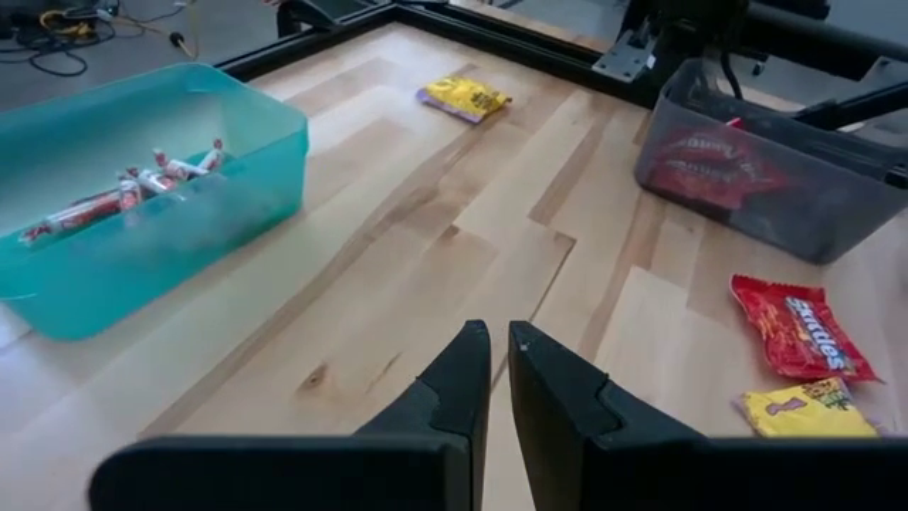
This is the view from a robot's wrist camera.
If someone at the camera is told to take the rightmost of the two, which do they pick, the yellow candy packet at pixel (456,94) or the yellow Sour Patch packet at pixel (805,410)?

The yellow Sour Patch packet

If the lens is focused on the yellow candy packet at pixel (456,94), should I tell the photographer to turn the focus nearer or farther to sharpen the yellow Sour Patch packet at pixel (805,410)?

Nearer

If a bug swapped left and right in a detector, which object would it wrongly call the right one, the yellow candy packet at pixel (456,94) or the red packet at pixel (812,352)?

The yellow candy packet

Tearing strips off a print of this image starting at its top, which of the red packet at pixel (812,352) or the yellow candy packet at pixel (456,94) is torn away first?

The yellow candy packet

